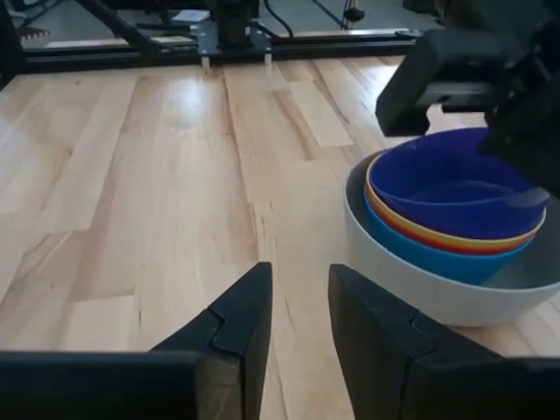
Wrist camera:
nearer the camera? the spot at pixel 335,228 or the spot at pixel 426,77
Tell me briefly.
Going with the spot at pixel 426,77.
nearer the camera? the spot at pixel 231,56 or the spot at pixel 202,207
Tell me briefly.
Going with the spot at pixel 202,207.
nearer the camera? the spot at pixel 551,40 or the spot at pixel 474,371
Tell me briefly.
Going with the spot at pixel 474,371.
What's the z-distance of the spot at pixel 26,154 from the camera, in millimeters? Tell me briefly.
Approximately 417 millimeters.
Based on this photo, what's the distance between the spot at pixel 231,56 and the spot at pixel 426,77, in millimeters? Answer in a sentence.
It's about 550 millimeters.
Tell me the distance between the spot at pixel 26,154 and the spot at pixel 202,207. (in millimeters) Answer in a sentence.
The distance is about 231 millimeters.
